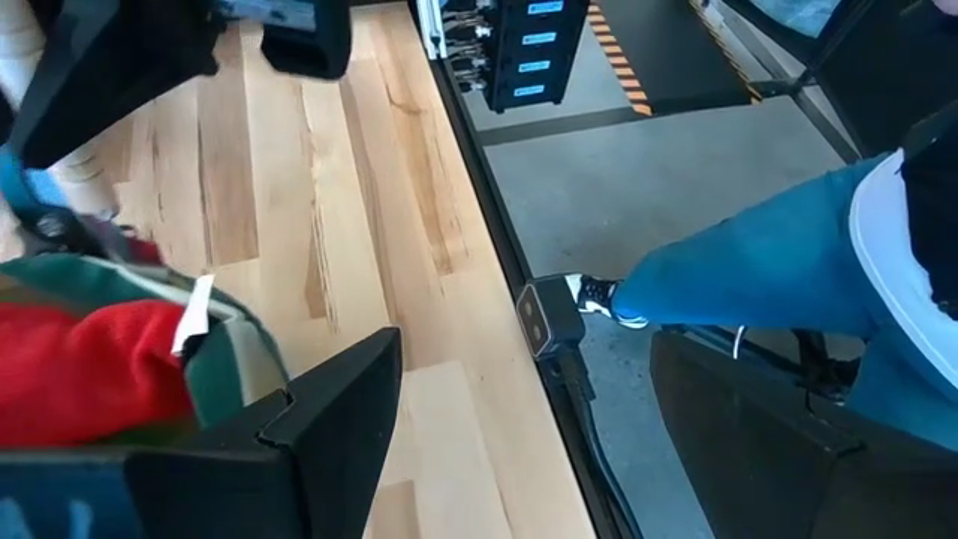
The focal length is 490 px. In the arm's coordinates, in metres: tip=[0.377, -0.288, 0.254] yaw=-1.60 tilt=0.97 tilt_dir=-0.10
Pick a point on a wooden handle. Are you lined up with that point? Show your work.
Wooden handle: pixel (81, 178)
Spot straight below the gripper: (457, 524)
Offset right in the picture ≈ -0.155 m
Offset up in the picture ≈ 0.082 m
Picture right, in the arm's axes = (cos(yaw), sin(yaw)) = (cos(-1.60), sin(-1.60)) = (-0.029, -1.000)
Picture up, in the arm's axes = (-sin(yaw), cos(yaw)) = (1.000, -0.029)
Move = offset right * picture right + offset up * picture up = -0.155 * (-0.029, -1.000) + 0.082 * (1.000, -0.029) = (0.086, 0.153) m
Goal = tip + move = (0.377, -0.288) + (0.086, 0.153) = (0.463, -0.135) m
Length of the move = sqrt(0.086^2 + 0.153^2) = 0.176 m
Lined up (within 0.02 m)? 0.176 >= 0.02, so no
